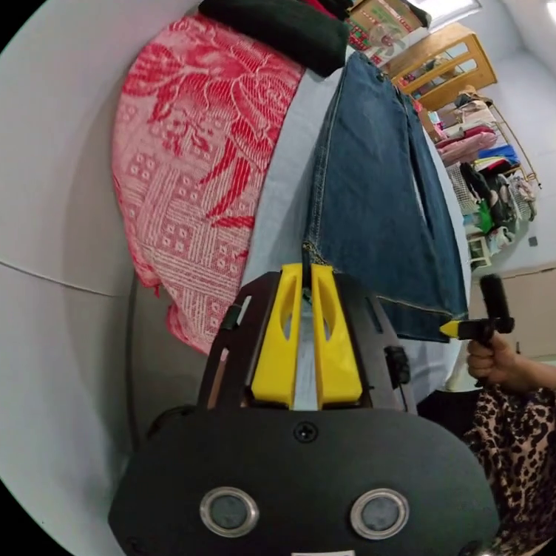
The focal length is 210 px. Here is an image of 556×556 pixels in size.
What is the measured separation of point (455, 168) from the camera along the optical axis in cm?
147.9

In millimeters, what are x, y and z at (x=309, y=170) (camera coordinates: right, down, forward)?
(51, -187, 331)

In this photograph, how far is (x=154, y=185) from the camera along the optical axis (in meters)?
0.209

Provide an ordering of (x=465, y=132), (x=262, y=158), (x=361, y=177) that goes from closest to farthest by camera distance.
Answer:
1. (x=262, y=158)
2. (x=361, y=177)
3. (x=465, y=132)

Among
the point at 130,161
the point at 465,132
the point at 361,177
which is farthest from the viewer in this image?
the point at 465,132

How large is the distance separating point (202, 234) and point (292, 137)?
246mm

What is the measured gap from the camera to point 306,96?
1.182 ft

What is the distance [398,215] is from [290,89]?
0.392m

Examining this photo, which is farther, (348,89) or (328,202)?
(348,89)

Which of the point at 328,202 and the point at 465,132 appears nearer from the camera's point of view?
the point at 328,202

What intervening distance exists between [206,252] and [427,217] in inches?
27.12

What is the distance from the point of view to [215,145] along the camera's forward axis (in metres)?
0.251

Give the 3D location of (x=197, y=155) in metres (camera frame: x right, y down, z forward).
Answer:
(-0.111, -0.158, 0.238)

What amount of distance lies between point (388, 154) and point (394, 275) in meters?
0.369

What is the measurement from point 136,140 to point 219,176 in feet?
0.414

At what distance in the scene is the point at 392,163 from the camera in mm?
484

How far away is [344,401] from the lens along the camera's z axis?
0.060 m

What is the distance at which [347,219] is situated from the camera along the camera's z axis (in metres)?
0.350

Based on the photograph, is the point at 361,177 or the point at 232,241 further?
the point at 361,177

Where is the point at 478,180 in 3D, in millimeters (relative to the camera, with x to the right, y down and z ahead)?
(1889, -939, 1246)

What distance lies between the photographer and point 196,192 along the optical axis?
0.235 m

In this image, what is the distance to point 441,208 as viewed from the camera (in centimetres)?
65.3

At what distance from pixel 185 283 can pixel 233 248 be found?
0.072 metres
